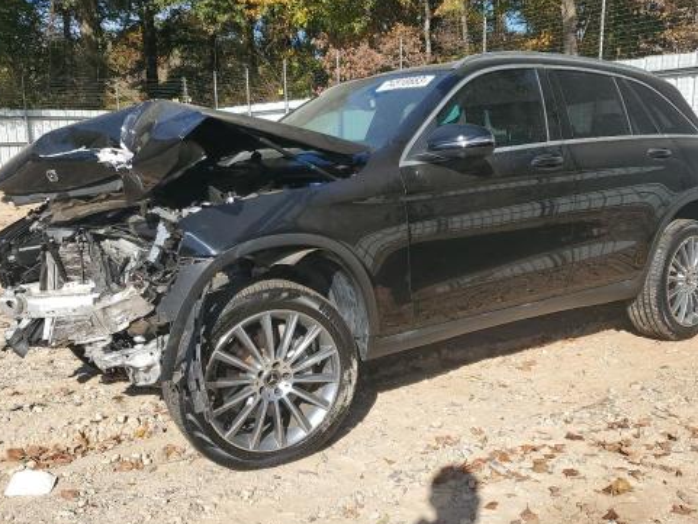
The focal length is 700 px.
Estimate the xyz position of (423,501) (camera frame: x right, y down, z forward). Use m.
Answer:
(0.33, 1.07, 3.08)

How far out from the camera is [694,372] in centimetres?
455

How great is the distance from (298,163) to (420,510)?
1832mm

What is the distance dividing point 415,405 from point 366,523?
4.15 ft

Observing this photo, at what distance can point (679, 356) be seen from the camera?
4.86 meters

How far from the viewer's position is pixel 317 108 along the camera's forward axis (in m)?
4.81

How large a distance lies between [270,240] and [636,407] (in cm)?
240

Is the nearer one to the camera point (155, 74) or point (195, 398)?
point (195, 398)

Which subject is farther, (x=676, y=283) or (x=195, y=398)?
(x=676, y=283)

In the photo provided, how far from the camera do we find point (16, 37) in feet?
110

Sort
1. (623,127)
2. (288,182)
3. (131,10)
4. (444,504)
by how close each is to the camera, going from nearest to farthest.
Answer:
(444,504) → (288,182) → (623,127) → (131,10)

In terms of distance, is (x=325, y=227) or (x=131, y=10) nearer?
(x=325, y=227)

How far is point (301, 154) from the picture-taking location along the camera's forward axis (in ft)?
12.2

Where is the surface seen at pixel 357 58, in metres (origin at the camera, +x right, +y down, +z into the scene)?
(0.30, -6.79, 23.66)

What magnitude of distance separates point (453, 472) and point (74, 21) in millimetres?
37745

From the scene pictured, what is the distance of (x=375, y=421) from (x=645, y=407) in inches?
63.1

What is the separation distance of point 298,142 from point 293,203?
0.32 m

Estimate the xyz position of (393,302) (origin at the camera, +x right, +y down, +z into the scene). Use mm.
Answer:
(238, 215, 3670)

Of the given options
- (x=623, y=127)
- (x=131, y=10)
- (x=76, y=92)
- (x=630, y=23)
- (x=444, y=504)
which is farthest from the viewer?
(x=131, y=10)

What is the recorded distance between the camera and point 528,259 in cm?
416

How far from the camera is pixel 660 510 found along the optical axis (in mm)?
2925

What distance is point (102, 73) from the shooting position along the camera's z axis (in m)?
32.3

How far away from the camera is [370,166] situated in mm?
3654
